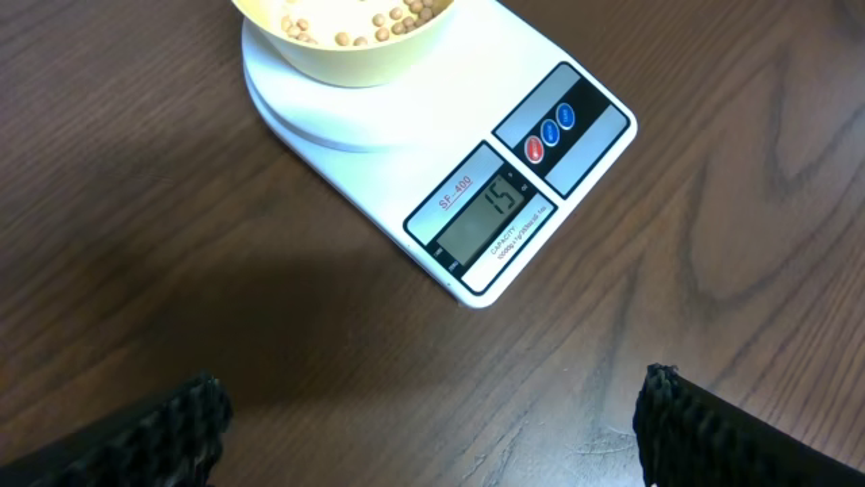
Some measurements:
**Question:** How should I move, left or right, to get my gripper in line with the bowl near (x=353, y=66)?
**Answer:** Should be left.

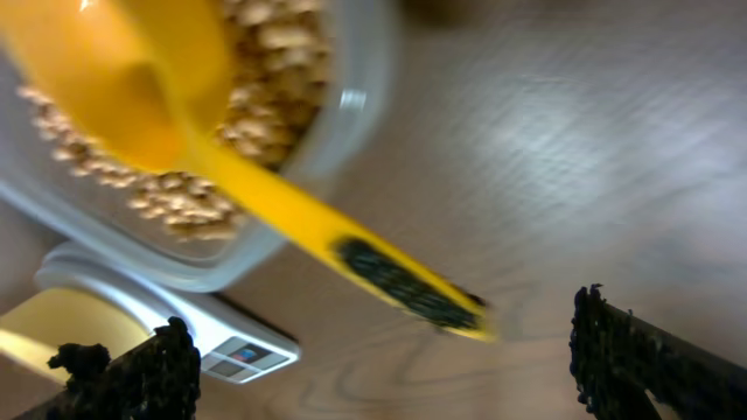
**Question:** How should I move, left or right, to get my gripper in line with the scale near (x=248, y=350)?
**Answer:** Should be left.

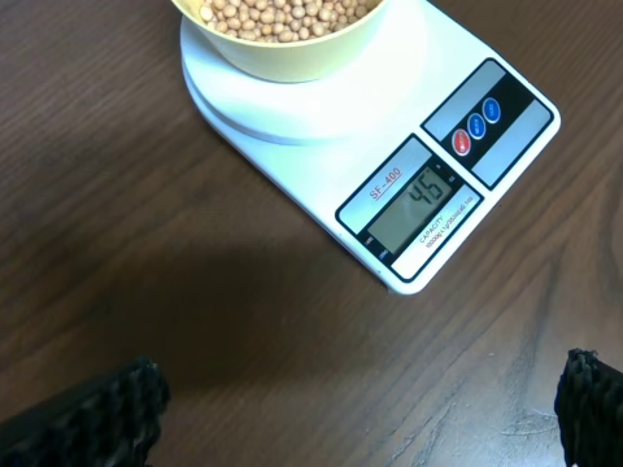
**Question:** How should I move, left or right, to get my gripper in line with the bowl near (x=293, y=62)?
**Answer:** Should be left.

